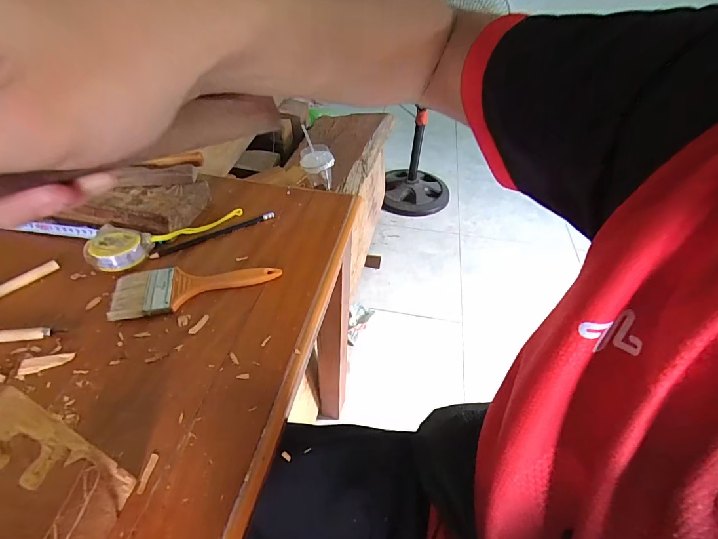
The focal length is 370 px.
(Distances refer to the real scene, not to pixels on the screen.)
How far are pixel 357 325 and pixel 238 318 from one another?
82.5 cm

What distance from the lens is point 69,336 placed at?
395 millimetres

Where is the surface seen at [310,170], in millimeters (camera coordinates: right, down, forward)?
(-129, -260, 970)

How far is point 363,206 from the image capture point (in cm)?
133.5

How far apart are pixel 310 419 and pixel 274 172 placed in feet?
2.390

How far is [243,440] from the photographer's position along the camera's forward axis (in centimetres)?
32.7

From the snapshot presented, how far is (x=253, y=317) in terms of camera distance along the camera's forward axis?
41.4cm

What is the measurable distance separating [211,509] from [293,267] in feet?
0.883

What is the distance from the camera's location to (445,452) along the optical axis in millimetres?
424

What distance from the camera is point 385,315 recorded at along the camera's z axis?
4.246 ft

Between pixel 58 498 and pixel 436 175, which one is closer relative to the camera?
pixel 58 498

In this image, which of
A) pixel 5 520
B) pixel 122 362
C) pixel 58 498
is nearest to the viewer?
pixel 5 520

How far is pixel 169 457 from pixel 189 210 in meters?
0.323

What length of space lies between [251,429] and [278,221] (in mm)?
299

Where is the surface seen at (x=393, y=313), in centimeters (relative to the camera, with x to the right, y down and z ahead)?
(12.2, 15.4, 130.0)

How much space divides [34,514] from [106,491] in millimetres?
65

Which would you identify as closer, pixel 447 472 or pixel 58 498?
pixel 58 498

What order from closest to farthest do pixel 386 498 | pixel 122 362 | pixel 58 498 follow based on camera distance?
pixel 58 498 → pixel 122 362 → pixel 386 498

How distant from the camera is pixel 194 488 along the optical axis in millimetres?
299

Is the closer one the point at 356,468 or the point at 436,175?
the point at 356,468

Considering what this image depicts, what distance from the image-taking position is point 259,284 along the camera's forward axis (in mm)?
452

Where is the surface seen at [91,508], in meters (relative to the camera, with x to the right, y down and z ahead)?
(-0.181, 0.162, 0.249)

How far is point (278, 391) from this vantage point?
361 millimetres
